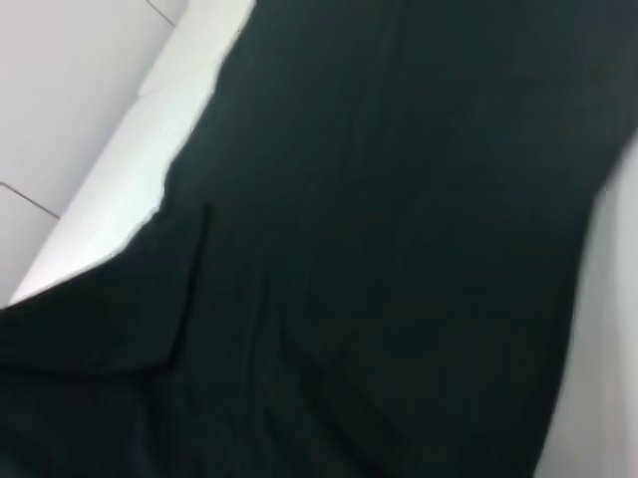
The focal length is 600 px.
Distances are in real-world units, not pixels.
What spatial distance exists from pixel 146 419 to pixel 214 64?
50.7cm

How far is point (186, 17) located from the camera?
102.2cm

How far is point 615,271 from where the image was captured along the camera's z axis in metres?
0.247

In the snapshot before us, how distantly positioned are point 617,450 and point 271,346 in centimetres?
20.8

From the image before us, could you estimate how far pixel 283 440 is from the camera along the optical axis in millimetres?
318

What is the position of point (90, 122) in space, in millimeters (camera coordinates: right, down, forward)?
(-390, -196, 1012)

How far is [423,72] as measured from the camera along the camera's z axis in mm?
423

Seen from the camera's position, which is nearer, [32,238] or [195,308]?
[195,308]

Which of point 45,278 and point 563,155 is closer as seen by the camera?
point 563,155

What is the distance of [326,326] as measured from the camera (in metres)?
0.346

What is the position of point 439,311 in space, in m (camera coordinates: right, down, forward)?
(0.056, 0.035, 0.296)

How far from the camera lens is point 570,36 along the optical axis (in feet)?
1.116

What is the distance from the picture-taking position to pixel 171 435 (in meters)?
0.389

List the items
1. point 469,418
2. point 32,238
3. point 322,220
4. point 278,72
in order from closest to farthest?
point 469,418
point 322,220
point 278,72
point 32,238

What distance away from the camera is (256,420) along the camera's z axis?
340 millimetres

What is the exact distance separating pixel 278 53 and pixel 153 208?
0.214 metres

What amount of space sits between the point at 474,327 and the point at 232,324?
19.3 cm

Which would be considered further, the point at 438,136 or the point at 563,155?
the point at 438,136

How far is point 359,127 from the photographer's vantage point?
0.444 meters

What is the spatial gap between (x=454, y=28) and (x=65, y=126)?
0.761 m

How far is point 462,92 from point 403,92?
0.058 m

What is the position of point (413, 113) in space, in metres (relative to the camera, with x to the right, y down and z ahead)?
(0.059, -0.086, 0.406)

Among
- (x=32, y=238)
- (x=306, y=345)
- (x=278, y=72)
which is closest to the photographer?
(x=306, y=345)
